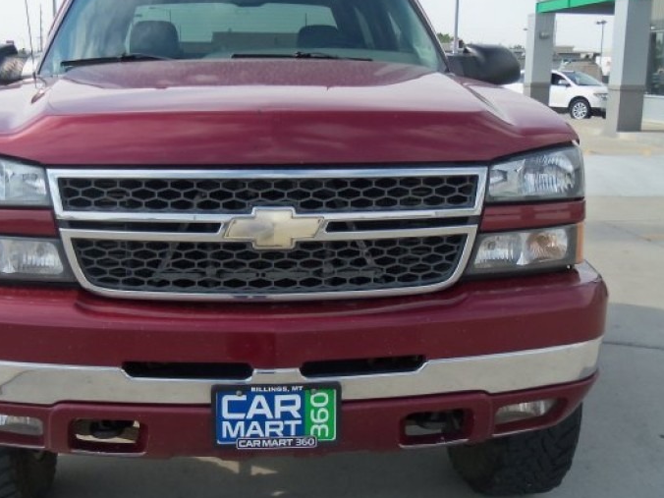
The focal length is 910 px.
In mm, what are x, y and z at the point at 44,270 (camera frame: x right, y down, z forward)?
(-761, 57, 2378)

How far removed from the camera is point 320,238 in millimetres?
2363

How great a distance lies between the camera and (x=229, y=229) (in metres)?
2.32

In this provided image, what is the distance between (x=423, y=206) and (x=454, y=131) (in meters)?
0.22

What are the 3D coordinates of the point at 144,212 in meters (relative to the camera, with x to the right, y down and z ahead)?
(-0.48, -0.09, 2.32)

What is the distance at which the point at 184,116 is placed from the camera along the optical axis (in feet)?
7.74

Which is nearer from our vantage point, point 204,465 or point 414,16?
point 204,465

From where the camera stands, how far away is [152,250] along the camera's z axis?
93.6 inches

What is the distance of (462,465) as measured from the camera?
11.0 ft

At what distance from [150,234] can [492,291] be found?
93cm

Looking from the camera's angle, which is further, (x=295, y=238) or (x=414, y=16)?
(x=414, y=16)

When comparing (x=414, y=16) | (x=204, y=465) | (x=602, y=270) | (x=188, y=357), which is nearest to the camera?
(x=188, y=357)

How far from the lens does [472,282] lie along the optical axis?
2.55m

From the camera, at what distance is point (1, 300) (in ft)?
7.69

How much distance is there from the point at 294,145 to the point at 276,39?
1.67 meters

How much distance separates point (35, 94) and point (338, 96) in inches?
39.1

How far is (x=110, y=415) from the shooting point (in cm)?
234

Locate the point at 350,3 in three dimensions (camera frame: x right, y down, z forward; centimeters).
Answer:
(8, -109, 410)

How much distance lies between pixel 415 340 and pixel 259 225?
1.65ft

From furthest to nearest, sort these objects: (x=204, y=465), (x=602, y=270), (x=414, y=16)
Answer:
(x=602, y=270) → (x=414, y=16) → (x=204, y=465)

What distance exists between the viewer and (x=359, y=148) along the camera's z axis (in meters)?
2.38

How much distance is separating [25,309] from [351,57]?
6.30 ft

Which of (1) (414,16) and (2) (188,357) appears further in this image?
(1) (414,16)
